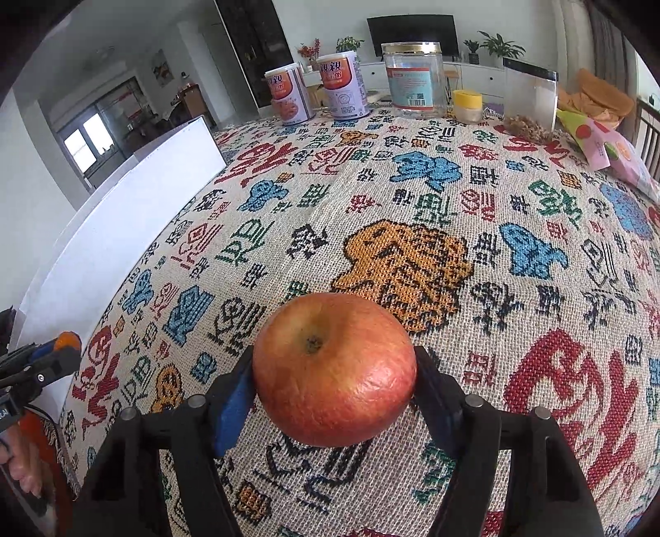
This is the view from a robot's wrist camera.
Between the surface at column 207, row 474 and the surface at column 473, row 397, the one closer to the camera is the surface at column 207, row 474.
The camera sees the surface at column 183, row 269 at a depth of 219 mm.
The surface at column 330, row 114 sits 395 mm from the camera.
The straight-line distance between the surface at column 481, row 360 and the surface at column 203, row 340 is 177 mm.
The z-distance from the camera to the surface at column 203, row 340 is 162 mm.
